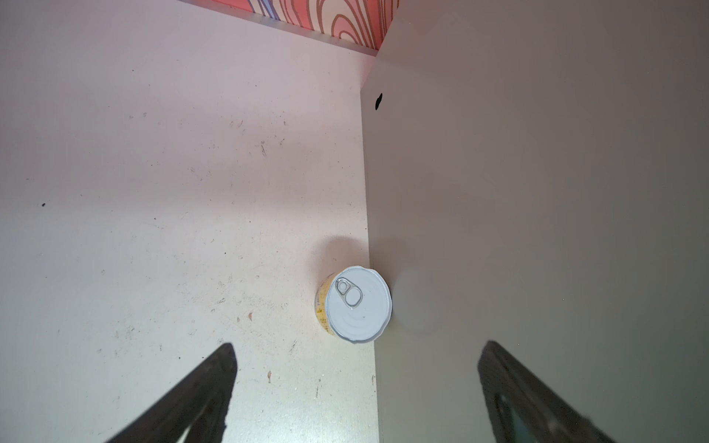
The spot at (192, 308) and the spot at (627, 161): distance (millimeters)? ~348 mm.
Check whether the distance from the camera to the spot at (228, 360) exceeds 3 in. Yes.
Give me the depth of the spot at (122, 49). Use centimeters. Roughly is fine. ~31 cm.
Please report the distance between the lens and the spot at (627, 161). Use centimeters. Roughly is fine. ~10 cm.
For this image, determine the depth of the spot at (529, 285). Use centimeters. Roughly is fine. ~14 cm.
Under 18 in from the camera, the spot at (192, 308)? Yes.
